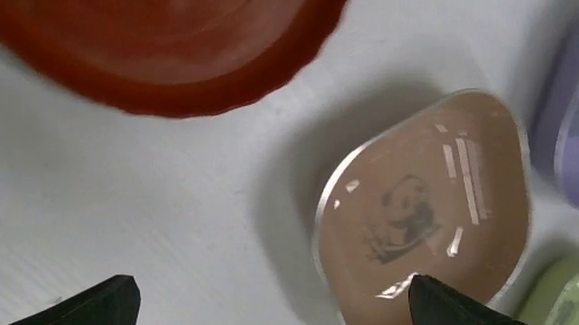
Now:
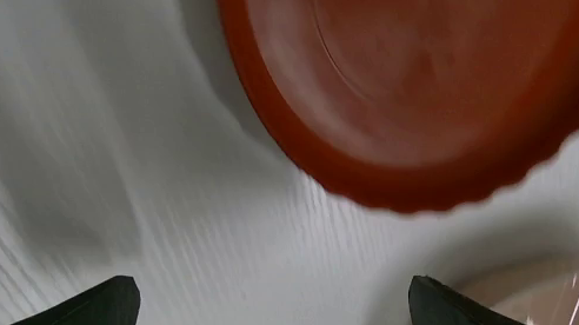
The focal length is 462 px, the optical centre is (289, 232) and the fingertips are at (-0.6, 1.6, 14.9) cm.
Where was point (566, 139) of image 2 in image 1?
[346, 3]
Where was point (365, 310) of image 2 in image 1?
[248, 208]
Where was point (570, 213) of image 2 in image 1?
[413, 68]
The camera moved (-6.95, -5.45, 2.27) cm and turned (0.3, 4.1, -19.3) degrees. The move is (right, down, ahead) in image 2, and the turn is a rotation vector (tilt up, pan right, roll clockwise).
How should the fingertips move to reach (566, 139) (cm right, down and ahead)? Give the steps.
Same point in image 1: (346, 3)
Lens distortion: small
With the camera's turn undone = (346, 3) rotated by (-0.3, -4.1, 19.3) degrees = (384, 34)
Parallax in x = 384 - 566 = -182 px
Pixels from centre = 384 - 289 = 95 px
Depth = (focal length * move right - pixels from centre * move ahead) / parallax = (462 * (-6.95) - 95 * 2.27) / (-182) = (-3210.9 - 215.65) / (-182) = -3426.55 / (-182) = 18.8 cm
Right of the camera = (x - centre x) * depth / focal length = (566 - 289) * 18.8 / 462 = 11.3 cm
Down from the camera = (y - centre y) * depth / focal length = (139 - 232) * 18.8 / 462 = -3.8 cm
From the fingertips = (right, down, depth) - fingertips = (11.3, -3.8, 18.8) - (-0.6, 1.6, 14.9) = (11.9, -5.4, 3.9) cm
Between the fingers? no
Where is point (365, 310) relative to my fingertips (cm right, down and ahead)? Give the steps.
Same point in image 1: (248, 208)
Lens distortion: small
With the camera's turn undone = (248, 208) rotated by (-0.3, -4.1, 19.3) degrees = (225, 192)
Parallax in x = 225 - 365 = -140 px
Pixels from centre = 225 - 289 = -64 px
Depth = (focal length * move right - pixels from centre * move ahead) / parallax = (462 * (-6.95) - (-64) * 2.27) / (-140) = (-3210.9 - (-145.28)) / (-140) = -3065.62 / (-140) = 21.9 cm
Right of the camera = (x - centre x) * depth / focal length = (365 - 289) * 21.9 / 462 = 3.6 cm
Down from the camera = (y - centre y) * depth / focal length = (310 - 232) * 21.9 / 462 = 3.7 cm
From the fingertips = (right, down, depth) - fingertips = (3.6, 3.7, 21.9) - (-0.6, 1.6, 14.9) = (4.2, 2.1, 7.0) cm
Between the fingers? no
